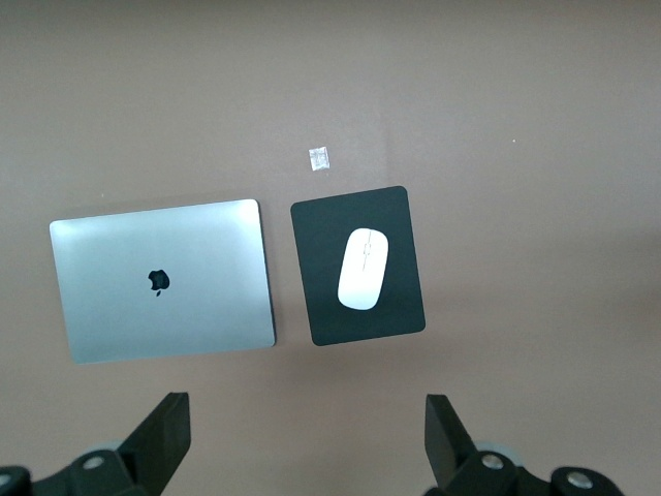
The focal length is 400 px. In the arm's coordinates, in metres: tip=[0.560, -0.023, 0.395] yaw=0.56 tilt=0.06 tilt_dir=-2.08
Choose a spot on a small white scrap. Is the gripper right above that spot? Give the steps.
Small white scrap: at (319, 157)
Spot straight below the gripper: (342, 262)
Gap right in the picture ≈ -0.029 m
Gap up in the picture ≈ 0.147 m
Picture right, in the arm's axes = (cos(yaw), sin(yaw)) = (cos(0.56), sin(0.56)) = (0.847, 0.531)
Picture up, in the arm's axes = (-sin(yaw), cos(yaw)) = (-0.531, 0.847)
Move = gap right * picture right + gap up * picture up = -0.029 * (0.847, 0.531) + 0.147 * (-0.531, 0.847) = (-0.103, 0.109) m
Goal = tip + move = (0.560, -0.023) + (-0.103, 0.109) = (0.457, 0.086) m
Distance to move = sqrt((-0.103)^2 + 0.109^2) = 0.150 m
Lined up (within 0.02 m)? 0.150 >= 0.02, so no
